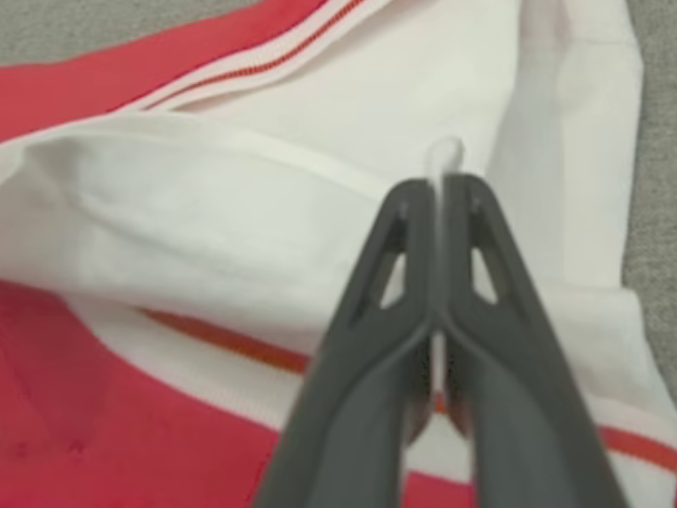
From the camera's point of view, is the spot at (155, 43) or the spot at (13, 424) farther away?
The spot at (155, 43)

Say how far the spot at (589, 203) is from the spot at (66, 262). In cm, please. Roughly is fine.
Around 10 centimeters

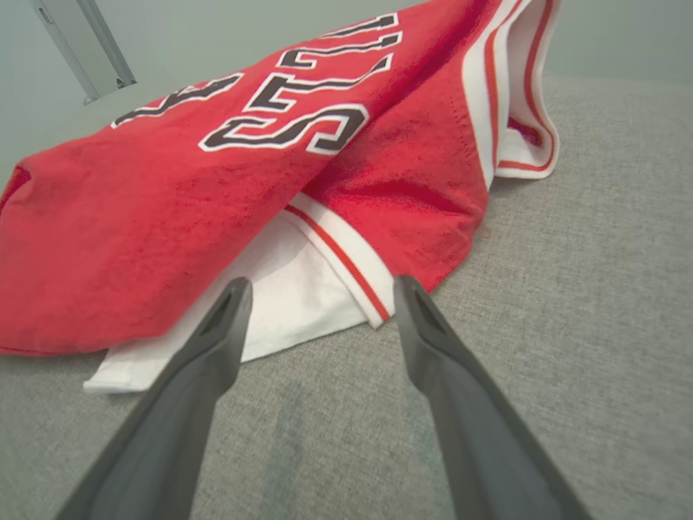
From the camera's point of view, is the spot at (561, 63) or the spot at (334, 193) farther away?
The spot at (561, 63)

Say how far the spot at (375, 128) is from the spot at (334, 193). In cm, please. Roughly is fine.
Around 3 centimeters

